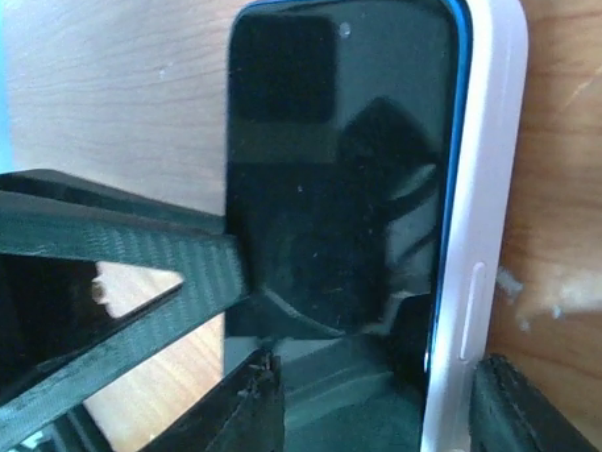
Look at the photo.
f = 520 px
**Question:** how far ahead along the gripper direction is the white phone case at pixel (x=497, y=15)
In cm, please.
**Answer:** 1.4

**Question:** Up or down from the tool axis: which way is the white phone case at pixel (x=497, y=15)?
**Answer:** up

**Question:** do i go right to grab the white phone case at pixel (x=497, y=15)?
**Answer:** yes

